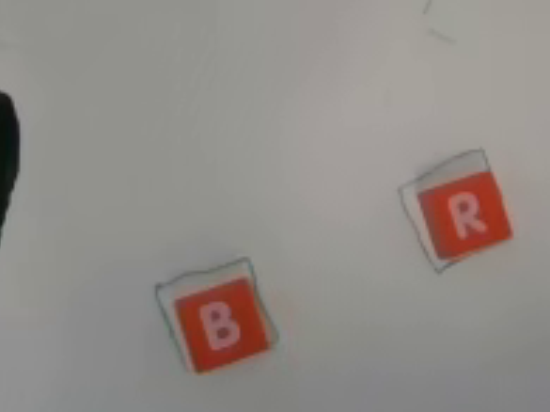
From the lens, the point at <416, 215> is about 15.2 in away.
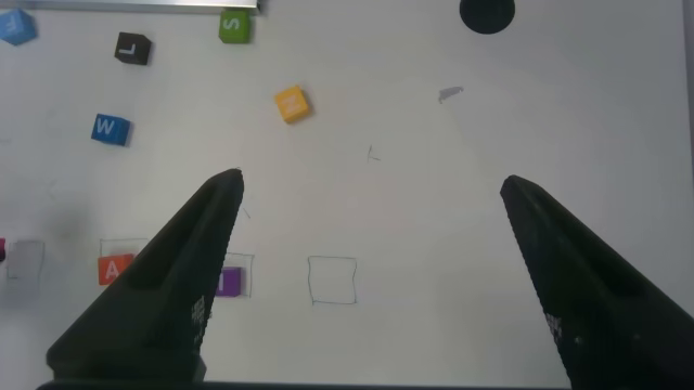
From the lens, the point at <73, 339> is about 2.7 in away.
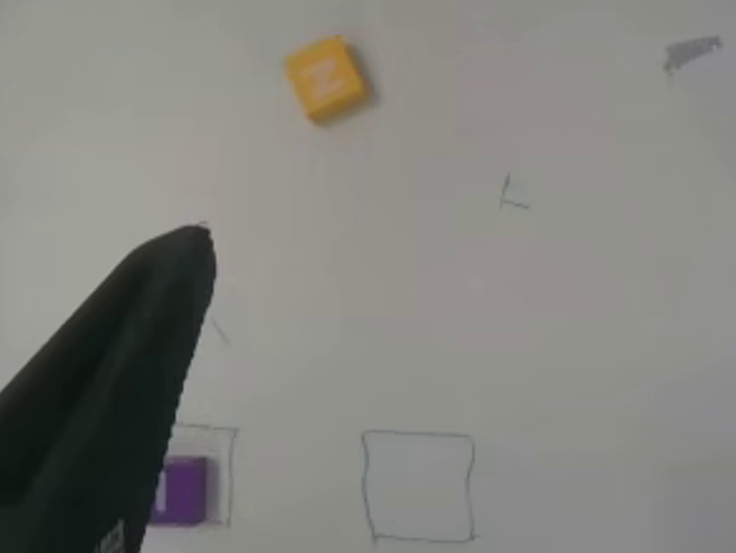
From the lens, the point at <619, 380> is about 13.9 in away.
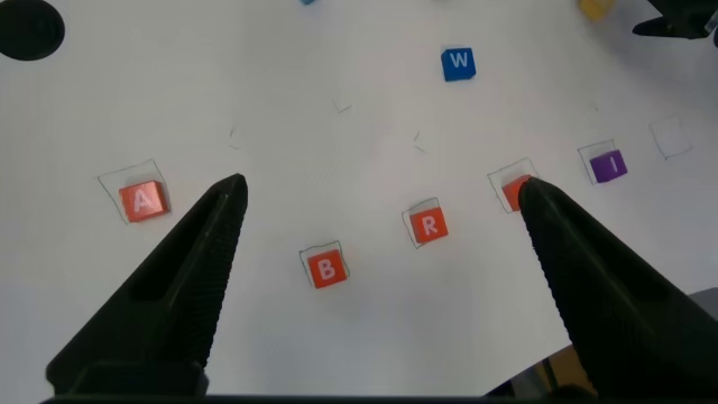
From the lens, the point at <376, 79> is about 14.8 in away.
